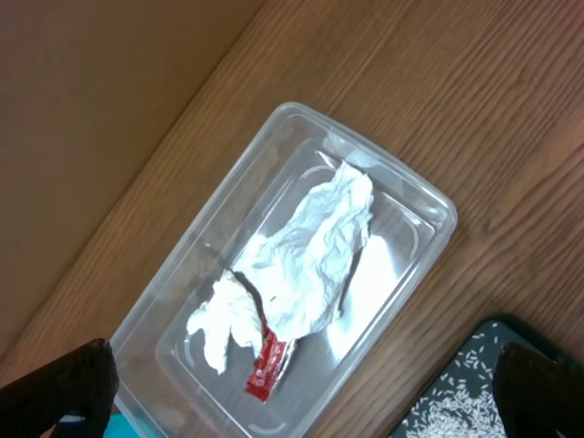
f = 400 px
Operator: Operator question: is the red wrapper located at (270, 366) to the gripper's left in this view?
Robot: Yes.
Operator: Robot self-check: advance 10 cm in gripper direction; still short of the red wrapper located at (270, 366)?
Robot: Yes.
